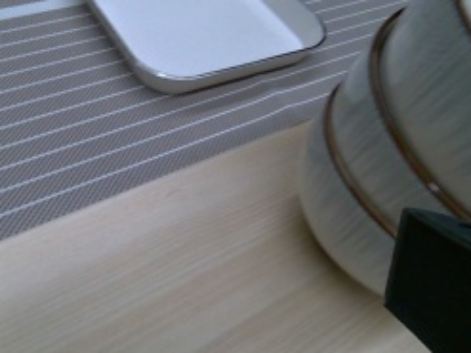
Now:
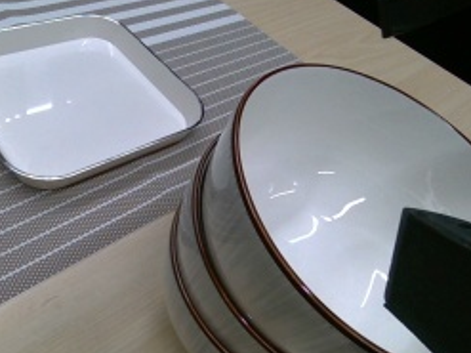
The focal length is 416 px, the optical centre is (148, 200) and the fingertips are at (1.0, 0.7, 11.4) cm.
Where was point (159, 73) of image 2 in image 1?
out of view
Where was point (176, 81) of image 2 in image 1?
[296, 3]
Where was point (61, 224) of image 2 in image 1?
[184, 125]
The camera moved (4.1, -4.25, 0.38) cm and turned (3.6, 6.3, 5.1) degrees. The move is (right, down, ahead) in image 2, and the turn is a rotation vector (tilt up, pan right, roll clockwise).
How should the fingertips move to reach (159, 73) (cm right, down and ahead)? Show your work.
In image 1: out of view, so can't triangulate
Depth by eye ≈ 33.0 cm
Right of the camera = (x − centre x) × depth ÷ focal length = (159 − 148) × 33.0 ÷ 416 = 0.9 cm
Down from the camera = (y − centre y) × depth ÷ focal length = (73 − 200) × 33.0 ÷ 416 = -10.1 cm
Offset = (right, down, depth) − fingertips = (0.9, -10.1, 33.0) − (1.0, 0.7, 11.4) = (-0.1, -10.8, 21.6) cm
Would closing now pinch that exact spot? no
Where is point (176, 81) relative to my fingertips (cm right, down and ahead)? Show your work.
In image 1: (296, 3)
Lens distortion: small
Without the rotation = (296, 3) rotated by (-3.6, -6.3, -5.1) degrees = (227, 30)
Parallax in x = 227 − 176 = 51 px
Pixels from centre = 227 − 148 = 79 px
Depth = (focal length × move right − pixels from centre × move ahead) ÷ parallax = (416 × 4.1 − 79 × 0.38) ÷ 51 = (1705.6 − 30.02) ÷ 51 = 1675.58 ÷ 51 = 32.9 cm
Right of the camera = (x − centre x) × depth ÷ focal length = (176 − 148) × 32.9 ÷ 416 = 2.2 cm
Down from the camera = (y − centre y) × depth ÷ focal length = (81 − 200) × 32.9 ÷ 416 = -9.4 cm
Offset = (right, down, depth) − fingertips = (2.2, -9.4, 32.9) − (1.0, 0.7, 11.4) = (1.2, -10.1, 21.5) cm
Would closing now pinch that exact spot? no
